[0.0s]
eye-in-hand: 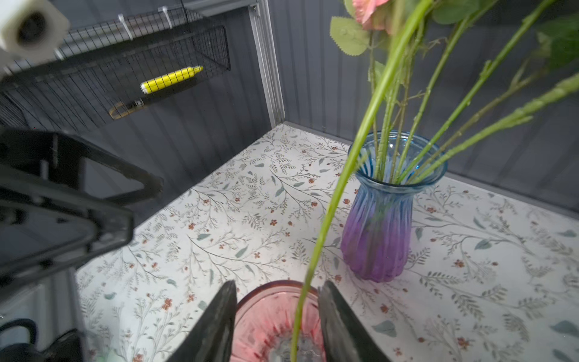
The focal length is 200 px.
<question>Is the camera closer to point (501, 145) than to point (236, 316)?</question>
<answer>Nope</answer>
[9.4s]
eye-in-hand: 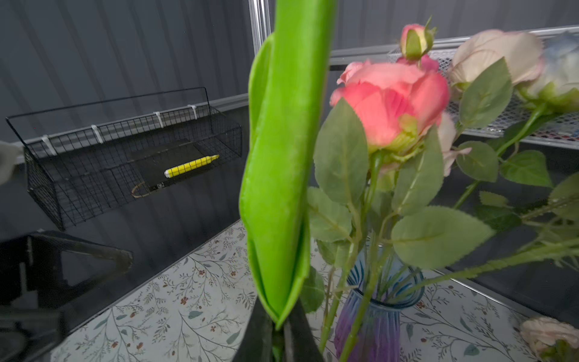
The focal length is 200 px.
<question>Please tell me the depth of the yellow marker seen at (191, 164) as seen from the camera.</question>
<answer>44.9 centimeters</answer>
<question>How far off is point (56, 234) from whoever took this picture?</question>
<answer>18.6 centimeters</answer>
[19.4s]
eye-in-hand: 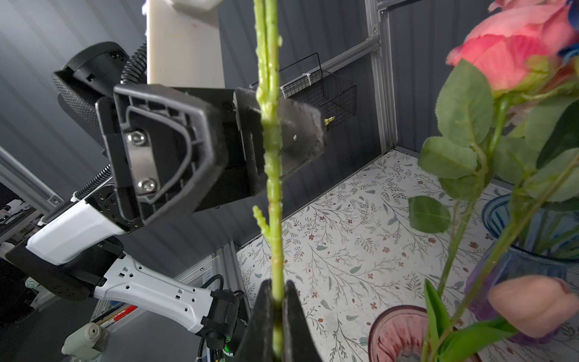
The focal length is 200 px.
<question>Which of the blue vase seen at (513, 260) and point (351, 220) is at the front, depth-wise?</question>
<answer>The blue vase seen at (513, 260)</answer>
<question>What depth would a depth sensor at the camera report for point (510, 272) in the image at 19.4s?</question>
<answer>27.3 centimeters</answer>
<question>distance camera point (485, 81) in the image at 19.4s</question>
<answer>15.6 centimeters</answer>
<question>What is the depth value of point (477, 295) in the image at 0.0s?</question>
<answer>30.9 centimeters</answer>
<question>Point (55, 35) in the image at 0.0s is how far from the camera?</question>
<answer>11.9 centimeters</answer>
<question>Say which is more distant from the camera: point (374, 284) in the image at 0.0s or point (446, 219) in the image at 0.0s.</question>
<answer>Point (446, 219) in the image at 0.0s</answer>
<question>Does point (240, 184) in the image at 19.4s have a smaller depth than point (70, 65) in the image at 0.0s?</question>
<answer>Yep</answer>
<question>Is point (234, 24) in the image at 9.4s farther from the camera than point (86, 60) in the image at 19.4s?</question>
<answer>Yep</answer>
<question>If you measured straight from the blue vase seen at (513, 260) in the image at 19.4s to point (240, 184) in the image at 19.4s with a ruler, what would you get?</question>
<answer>36.3 centimeters</answer>
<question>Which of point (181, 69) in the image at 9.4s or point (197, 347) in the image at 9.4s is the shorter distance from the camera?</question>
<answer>Point (197, 347) in the image at 9.4s</answer>
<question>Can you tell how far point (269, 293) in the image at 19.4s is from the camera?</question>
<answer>8.2 centimeters</answer>
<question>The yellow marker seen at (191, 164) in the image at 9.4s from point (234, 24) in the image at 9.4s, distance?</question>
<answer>42.4 centimeters</answer>
